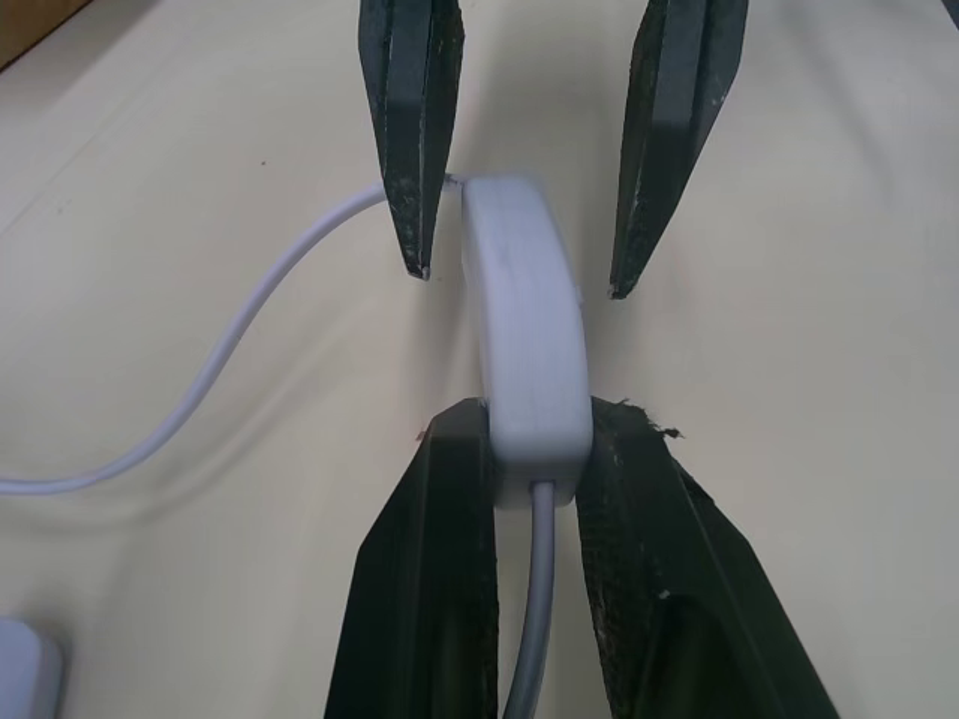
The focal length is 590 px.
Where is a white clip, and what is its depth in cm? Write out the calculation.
Pixel: (525, 298)
Edges: (482, 346), (581, 332)
Span in pixels = √((581 − 482)² + (346 − 332)²) = 100 px
True span ≈ 1.4 cm
Distance = focal length × true span ÷ span in pixels = 590 × 1.4 ÷ 100 = 8.3 cm
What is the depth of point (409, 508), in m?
0.070
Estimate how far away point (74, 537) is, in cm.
16.0
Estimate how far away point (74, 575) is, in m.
0.153
